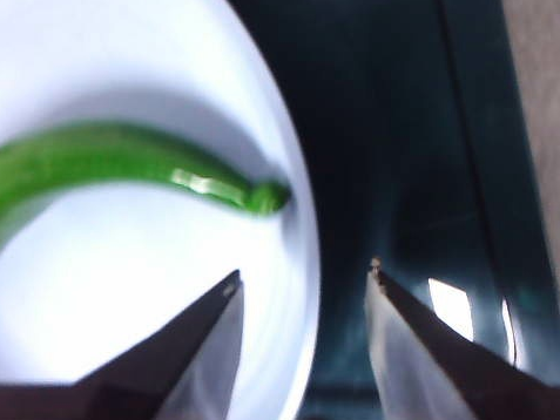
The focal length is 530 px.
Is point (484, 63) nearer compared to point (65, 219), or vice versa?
point (484, 63)

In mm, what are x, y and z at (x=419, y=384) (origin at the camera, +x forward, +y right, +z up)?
(93, 24, -30)

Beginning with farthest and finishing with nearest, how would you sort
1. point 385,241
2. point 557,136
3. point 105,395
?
point 385,241 > point 557,136 > point 105,395

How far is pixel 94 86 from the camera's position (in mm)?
177

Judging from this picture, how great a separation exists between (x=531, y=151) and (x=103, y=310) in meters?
0.154

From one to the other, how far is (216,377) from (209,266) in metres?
0.068

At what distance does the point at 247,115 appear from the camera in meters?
0.149

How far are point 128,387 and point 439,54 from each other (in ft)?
0.328

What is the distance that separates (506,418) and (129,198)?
142 millimetres

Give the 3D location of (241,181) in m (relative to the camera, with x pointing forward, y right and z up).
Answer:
(0.142, -0.010, 0.008)

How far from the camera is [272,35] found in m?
0.145

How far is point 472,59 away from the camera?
0.122 meters

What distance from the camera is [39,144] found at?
0.155 metres

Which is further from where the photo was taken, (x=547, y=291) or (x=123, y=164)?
(x=123, y=164)

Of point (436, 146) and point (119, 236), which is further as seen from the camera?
point (119, 236)

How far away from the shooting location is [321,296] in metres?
0.158

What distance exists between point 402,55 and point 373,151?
26 mm

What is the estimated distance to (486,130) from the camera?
0.125 metres

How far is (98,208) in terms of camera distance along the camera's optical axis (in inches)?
7.39

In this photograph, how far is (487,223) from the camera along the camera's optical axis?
13.0 centimetres

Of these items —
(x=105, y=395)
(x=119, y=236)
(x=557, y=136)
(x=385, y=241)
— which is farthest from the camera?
(x=119, y=236)

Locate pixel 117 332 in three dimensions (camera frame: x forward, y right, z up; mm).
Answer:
(199, -59, -44)

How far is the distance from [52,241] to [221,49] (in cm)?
10.4
